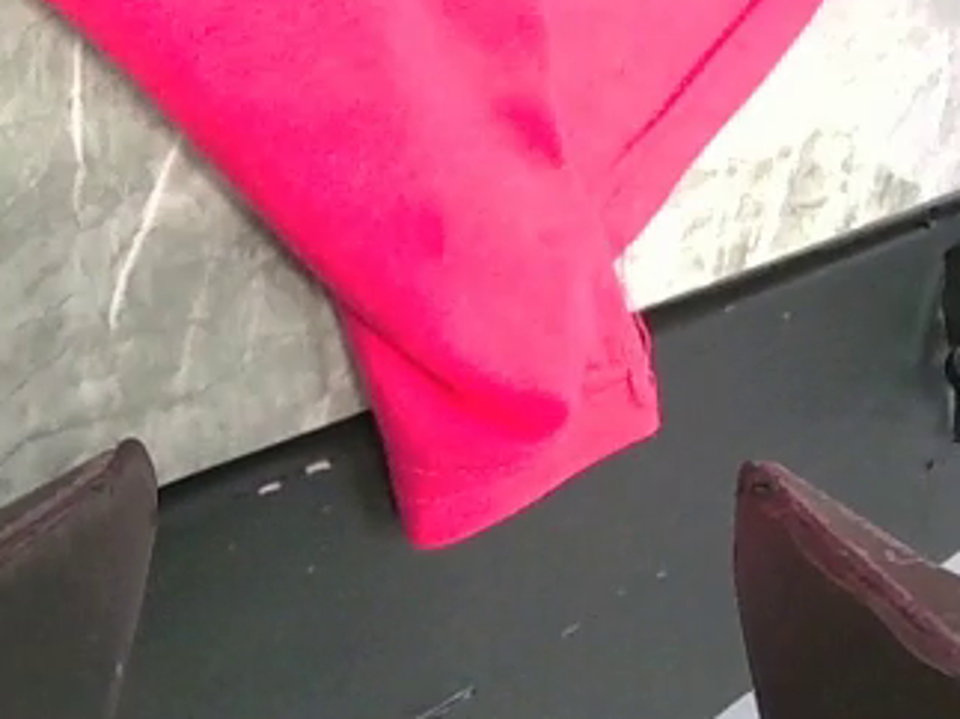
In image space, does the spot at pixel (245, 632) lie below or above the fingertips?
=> below
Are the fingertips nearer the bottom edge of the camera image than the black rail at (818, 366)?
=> yes
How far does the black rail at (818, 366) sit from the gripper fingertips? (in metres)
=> 0.216 metres
